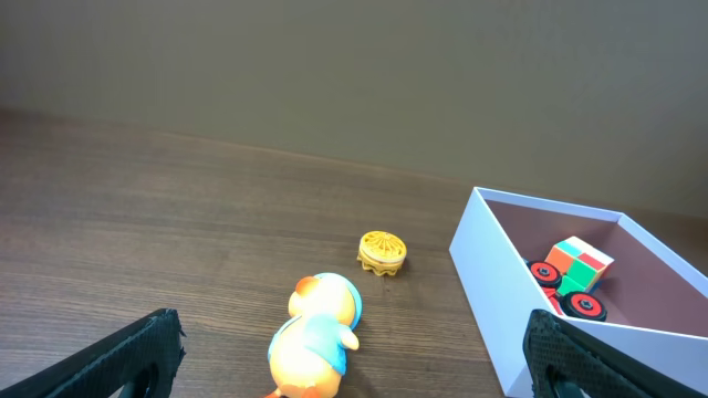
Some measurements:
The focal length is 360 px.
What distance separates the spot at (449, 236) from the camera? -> 18.7 in
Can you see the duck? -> yes
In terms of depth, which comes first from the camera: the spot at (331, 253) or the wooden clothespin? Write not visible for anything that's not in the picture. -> not visible
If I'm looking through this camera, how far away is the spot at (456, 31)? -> 20.9 in
